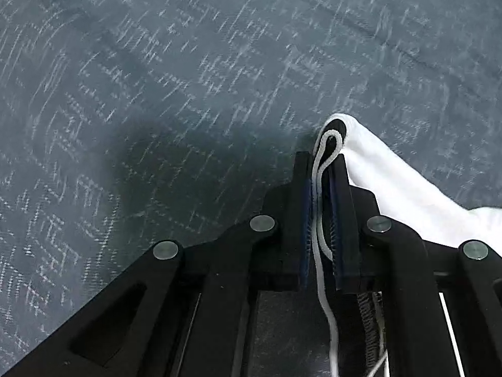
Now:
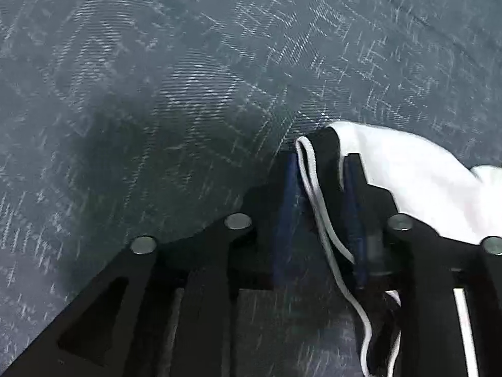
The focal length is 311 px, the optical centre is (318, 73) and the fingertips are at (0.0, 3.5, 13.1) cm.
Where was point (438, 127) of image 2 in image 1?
[429, 173]
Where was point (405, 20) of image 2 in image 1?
[391, 58]
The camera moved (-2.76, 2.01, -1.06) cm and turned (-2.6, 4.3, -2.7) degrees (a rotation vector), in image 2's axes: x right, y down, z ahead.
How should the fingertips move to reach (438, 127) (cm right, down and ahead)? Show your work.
Match in image 1: (429, 173)
Lens distortion: large, but it has little effect on this depth
Without the rotation = (429, 173) rotated by (2.6, -4.3, 2.7) degrees = (398, 160)
Disparity in x = 398 - 438 = -40 px
Pixels from centre = 398 - 318 = 80 px
Depth = (focal length * move right - pixels from centre * move ahead) / disparity = (311 * (-2.76) - 80 * (-1.06)) / (-40) = (-858.36 - (-84.8)) / (-40) = -773.56 / (-40) = 19.3 cm
Right of the camera ≈ 7.9 cm
Down from the camera ≈ 3.5 cm
Offset = (right, down, depth) - fingertips = (7.9, 3.5, 19.3) - (0.0, 3.5, 13.1) = (7.9, 0.0, 6.2) cm
Is that point where the fingertips would close? no
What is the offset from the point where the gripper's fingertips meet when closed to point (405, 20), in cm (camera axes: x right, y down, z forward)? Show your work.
Match in image 1: (391, 58)
Lens distortion: small
Without the rotation = (391, 58) rotated by (2.6, -4.3, 2.7) degrees = (368, 47)
Disparity in x = 368 - 405 = -37 px
Pixels from centre = 368 - 318 = 50 px
Depth = (focal length * move right - pixels from centre * move ahead) / disparity = (311 * (-2.76) - 50 * (-1.06)) / (-37) = (-858.36 - (-53)) / (-37) = -805.36 / (-37) = 21.8 cm
Right of the camera ≈ 6.3 cm
Down from the camera ≈ -3.8 cm
Offset = (right, down, depth) - fingertips = (6.3, -3.8, 21.8) - (0.0, 3.5, 13.1) = (6.3, -7.3, 8.7) cm
Is that point where the fingertips would close? no
